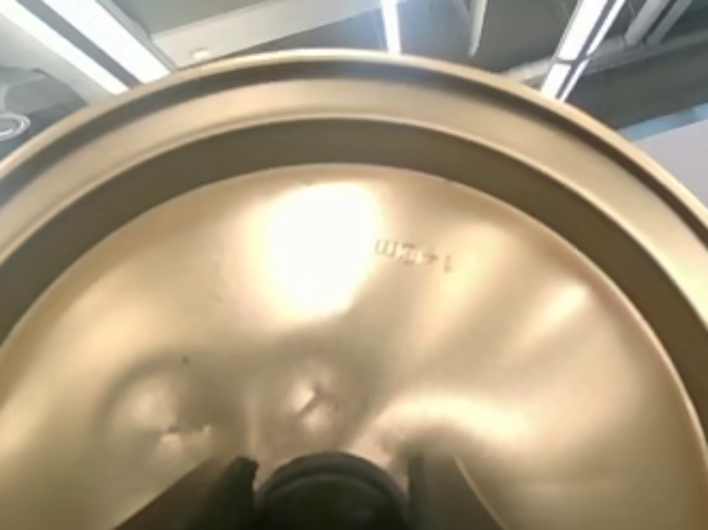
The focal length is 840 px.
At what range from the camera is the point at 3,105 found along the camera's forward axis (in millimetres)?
3692

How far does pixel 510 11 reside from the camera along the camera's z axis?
5008mm

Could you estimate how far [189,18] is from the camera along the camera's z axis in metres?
4.207

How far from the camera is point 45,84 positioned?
146.94 inches

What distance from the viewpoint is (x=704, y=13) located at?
17.389ft

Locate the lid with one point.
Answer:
(364,266)

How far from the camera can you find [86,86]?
11.959 feet

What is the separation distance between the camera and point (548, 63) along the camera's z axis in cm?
492.7
